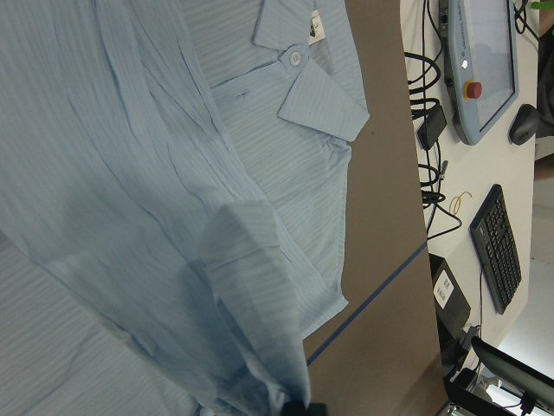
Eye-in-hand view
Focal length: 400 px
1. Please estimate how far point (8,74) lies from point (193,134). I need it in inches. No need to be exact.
About 5 inches, straight-line.
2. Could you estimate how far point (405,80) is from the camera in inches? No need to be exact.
Looks like 19 inches.
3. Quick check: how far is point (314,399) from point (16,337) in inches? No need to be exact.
Around 15 inches, point to point.
